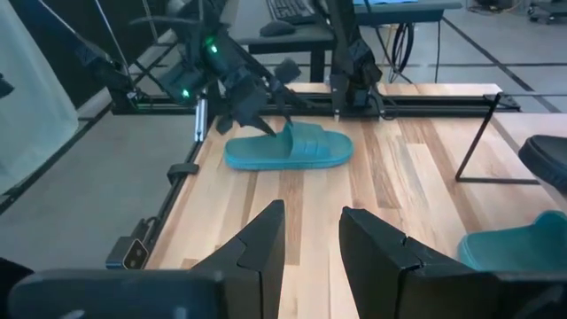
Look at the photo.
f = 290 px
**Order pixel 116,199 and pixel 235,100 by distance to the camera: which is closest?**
pixel 235,100

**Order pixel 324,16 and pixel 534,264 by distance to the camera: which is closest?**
pixel 534,264

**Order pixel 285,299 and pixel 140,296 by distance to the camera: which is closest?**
pixel 140,296

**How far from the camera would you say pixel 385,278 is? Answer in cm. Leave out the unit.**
6.6

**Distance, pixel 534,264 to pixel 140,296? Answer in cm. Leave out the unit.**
50.5

